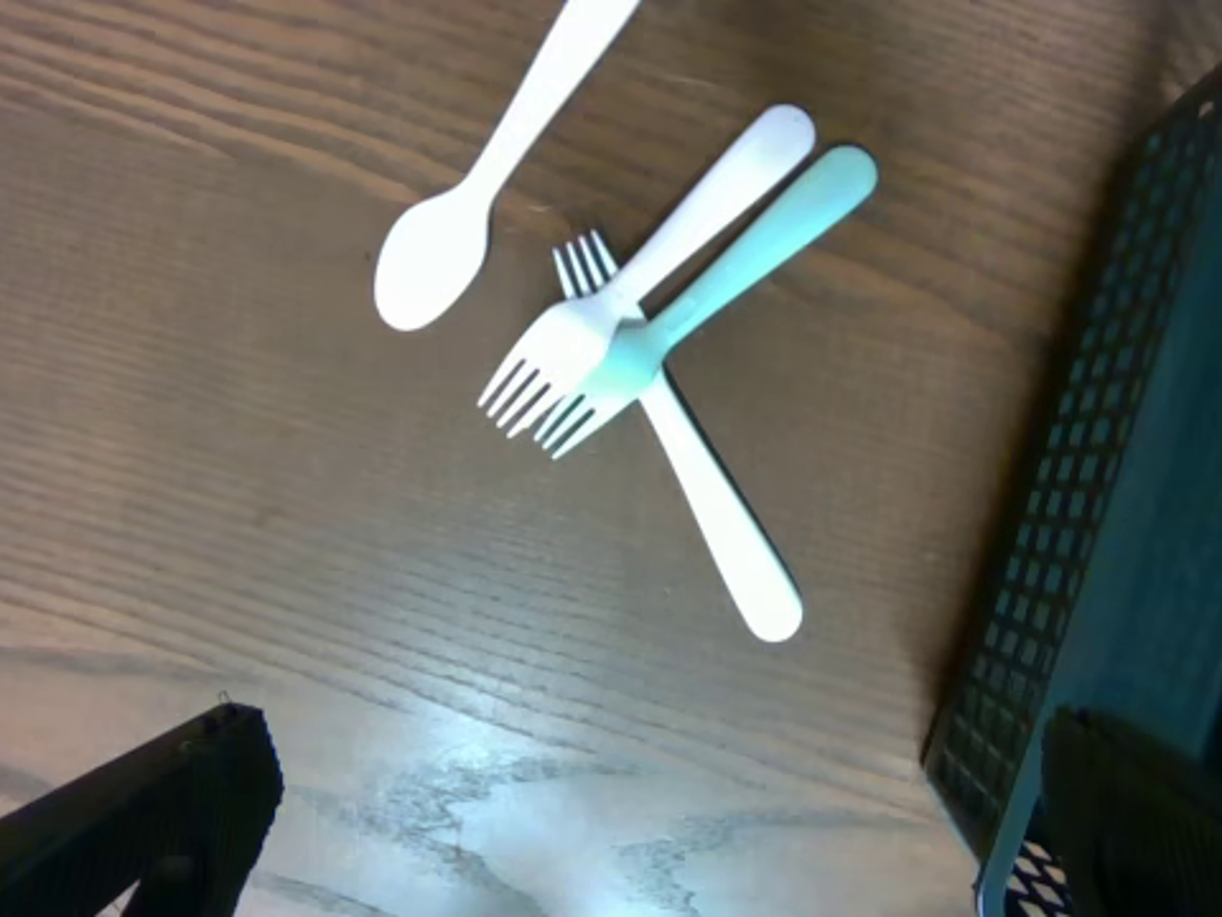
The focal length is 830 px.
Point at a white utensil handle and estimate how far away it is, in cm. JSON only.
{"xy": [759, 584], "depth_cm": 30.5}
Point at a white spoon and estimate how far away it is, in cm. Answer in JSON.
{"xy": [431, 255], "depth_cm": 29.5}
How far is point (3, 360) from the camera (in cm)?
29.0
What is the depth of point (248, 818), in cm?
9.0
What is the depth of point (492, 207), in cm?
29.9
